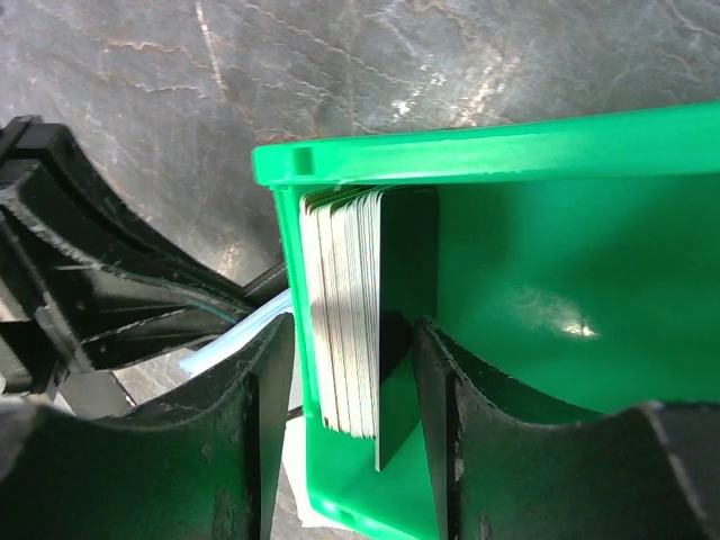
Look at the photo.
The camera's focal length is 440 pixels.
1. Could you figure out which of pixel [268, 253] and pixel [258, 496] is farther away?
pixel [268, 253]
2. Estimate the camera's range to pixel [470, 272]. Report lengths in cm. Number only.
17.1
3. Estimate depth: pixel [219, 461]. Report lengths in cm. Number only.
7.1
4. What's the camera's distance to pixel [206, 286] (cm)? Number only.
20.4
